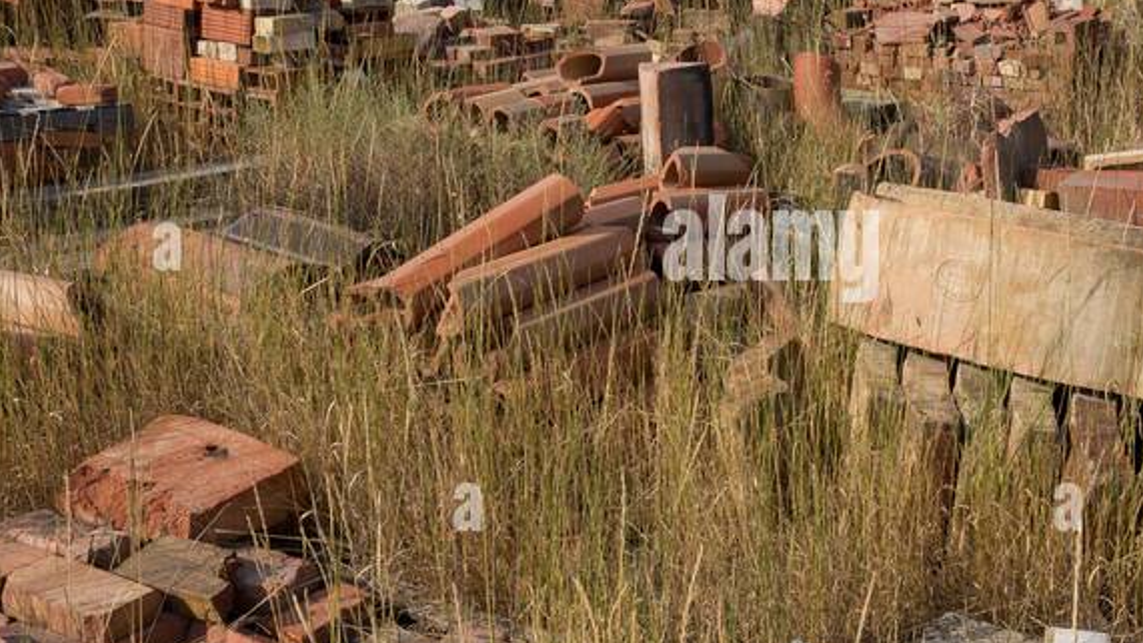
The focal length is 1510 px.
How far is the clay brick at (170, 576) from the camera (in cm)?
361.7
